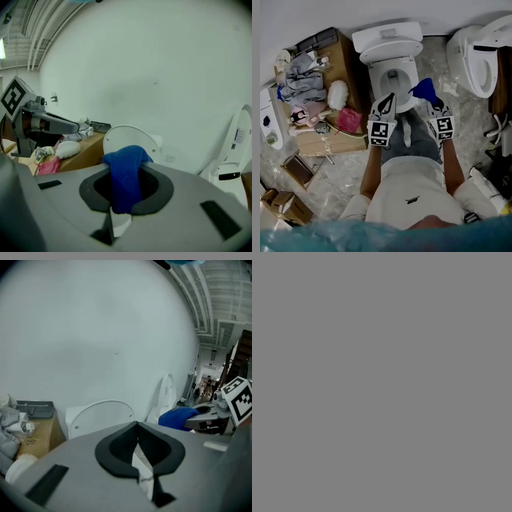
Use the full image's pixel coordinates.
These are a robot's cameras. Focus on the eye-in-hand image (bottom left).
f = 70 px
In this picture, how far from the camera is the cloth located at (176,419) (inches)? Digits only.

6.3

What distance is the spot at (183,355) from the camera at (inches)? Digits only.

46.3

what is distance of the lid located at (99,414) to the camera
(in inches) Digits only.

12.4

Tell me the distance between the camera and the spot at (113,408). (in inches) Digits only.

13.8

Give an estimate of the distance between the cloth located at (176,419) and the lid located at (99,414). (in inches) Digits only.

11.7

